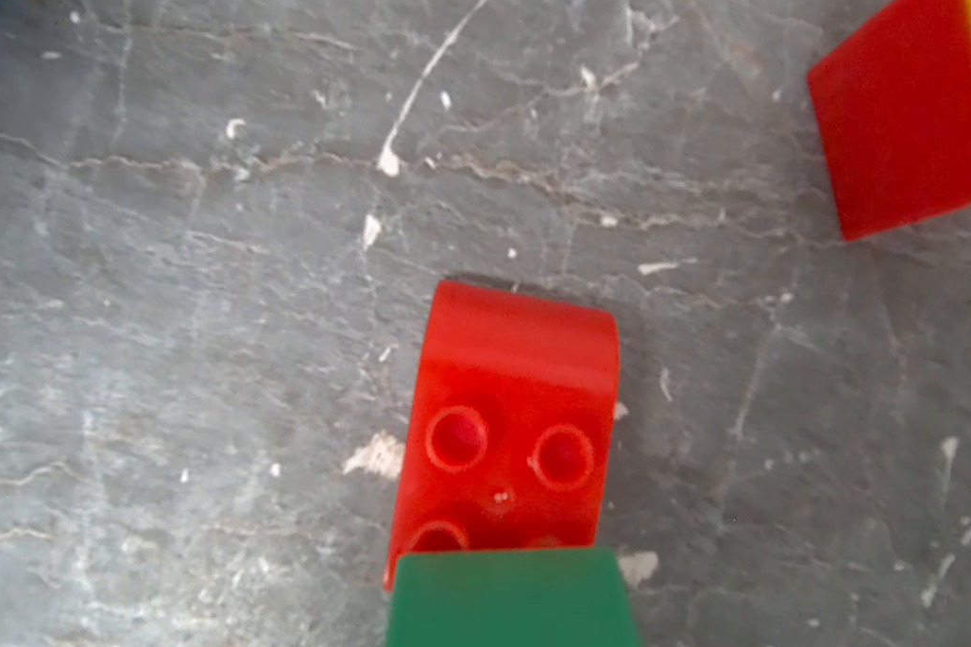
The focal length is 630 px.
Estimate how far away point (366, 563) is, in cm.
11.5
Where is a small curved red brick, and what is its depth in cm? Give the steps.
Location: (508, 403)
Endpoints: (408, 434), (607, 466)
Span in the image = √((607 - 408)² + (466 - 434)²) = 202 px
True span ≈ 3.1 cm
Depth = focal length × true span / span in the image = 630 × 3.1 / 202 = 9.7 cm
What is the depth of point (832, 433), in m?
0.121
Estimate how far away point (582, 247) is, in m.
0.119
